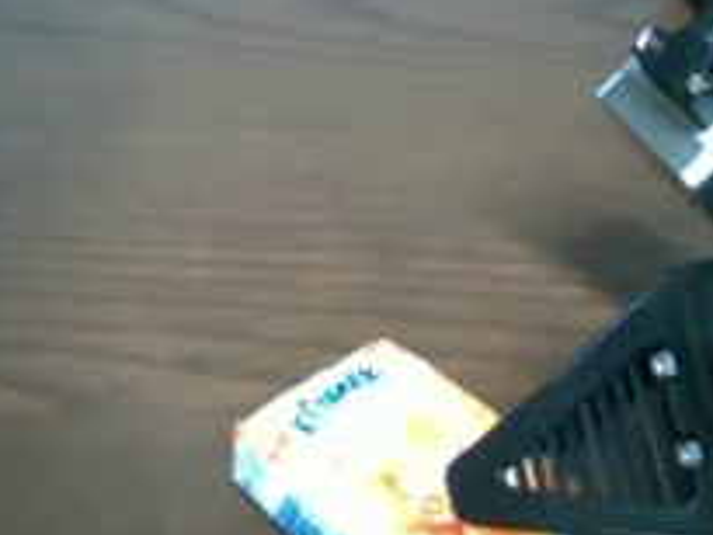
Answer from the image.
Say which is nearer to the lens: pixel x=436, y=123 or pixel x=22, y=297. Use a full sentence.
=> Of pixel x=436, y=123 and pixel x=22, y=297, the one in front from the camera's view is pixel x=22, y=297.
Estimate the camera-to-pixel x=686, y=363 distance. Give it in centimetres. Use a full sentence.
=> The depth of pixel x=686, y=363 is 23.4 centimeters.
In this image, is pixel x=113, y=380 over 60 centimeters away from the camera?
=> no
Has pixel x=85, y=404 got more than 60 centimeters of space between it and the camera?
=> no
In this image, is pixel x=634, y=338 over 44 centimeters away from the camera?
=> no
